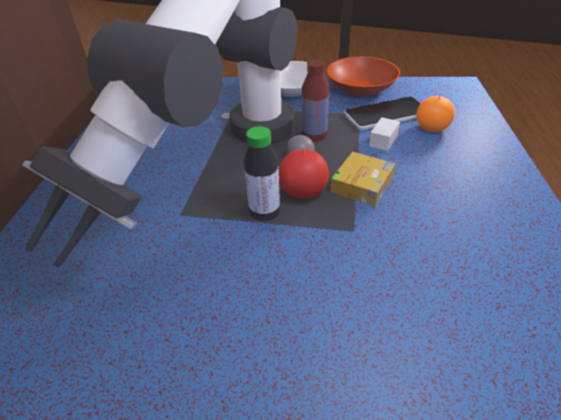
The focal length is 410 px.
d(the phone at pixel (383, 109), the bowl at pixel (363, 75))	0.159m.
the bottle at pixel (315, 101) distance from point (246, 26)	0.160m.
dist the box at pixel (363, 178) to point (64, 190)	0.394m.
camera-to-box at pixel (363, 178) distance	0.611m.
